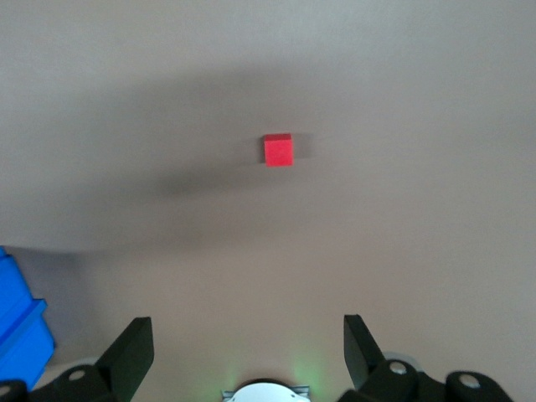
1. From the tips of the fingers, how far forward along the approach axis is the red cube?
About 27.8 cm
2. Is the red cube on the left or right of the gripper as seen in the photo?
Right
